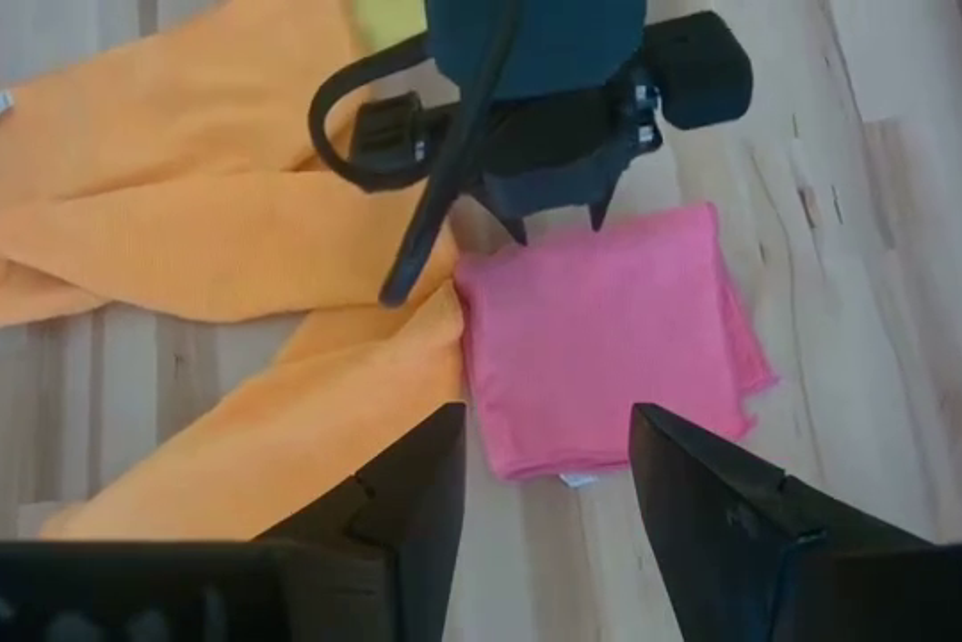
Estimate how much forward motion is left before the fingertips come level with the pink towel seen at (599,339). [cm] 24.1 cm.
How far is the pink towel displaced sideways from the gripper fingers (cm)? 5.5 cm to the right.
